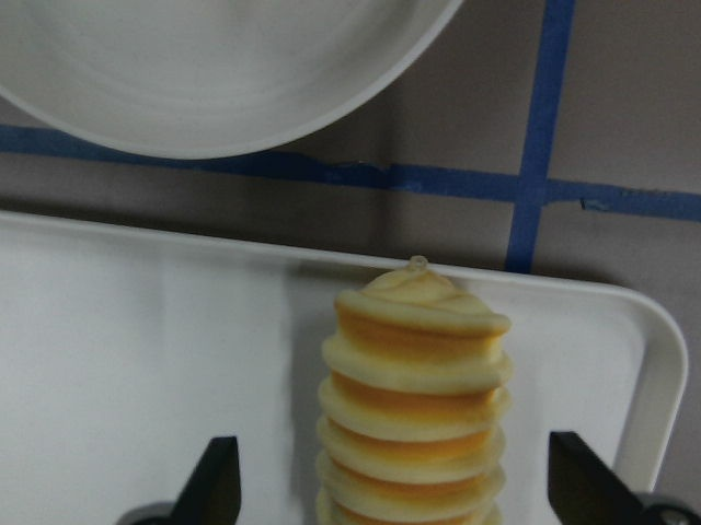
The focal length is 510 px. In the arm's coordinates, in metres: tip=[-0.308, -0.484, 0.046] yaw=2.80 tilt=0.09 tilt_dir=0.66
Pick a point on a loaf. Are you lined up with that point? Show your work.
Loaf: at (416, 394)
Going straight down, the gripper lands at: (391, 449)
Gap right in the image ≈ 0.007 m
Gap up in the image ≈ 0.019 m
Image right, in the arm's axes = (cos(yaw), sin(yaw)) = (cos(2.80), sin(2.80)) = (-0.942, 0.335)
Image up, in the arm's axes = (-sin(yaw), cos(yaw)) = (-0.335, -0.942)
Move = gap right × image right + gap up × image up = 0.007 × (-0.942, 0.335) + 0.019 × (-0.335, -0.942) = (-0.013, -0.016) m
Goal = tip + move = (-0.308, -0.484) + (-0.013, -0.016) = (-0.321, -0.500) m
Length of the move = √((-0.013)² + (-0.016)²) = 0.021 m
Lined up (within 0.02 m)? 0.021 ≥ 0.02, so no
